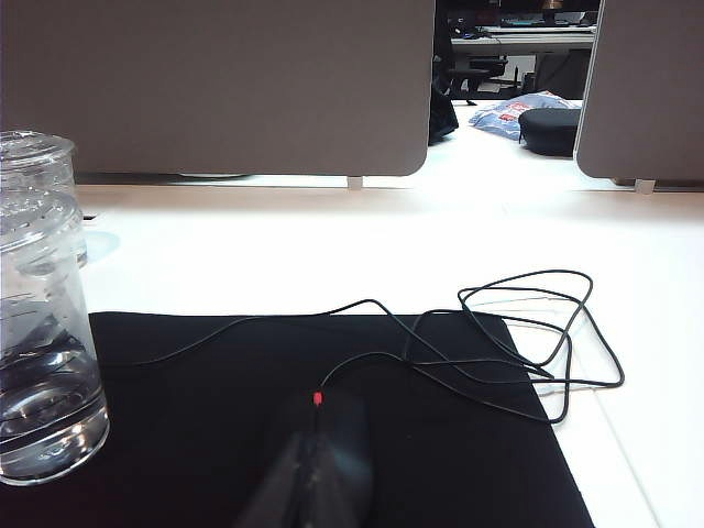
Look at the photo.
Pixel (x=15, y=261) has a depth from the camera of 9.1in.
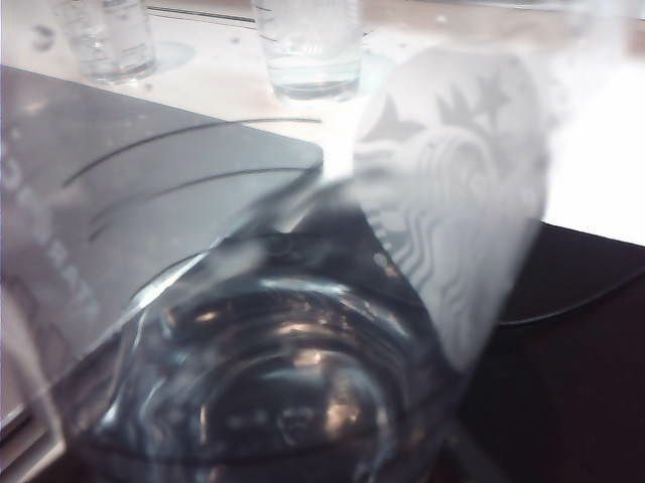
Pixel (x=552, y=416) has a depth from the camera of 5.2in.
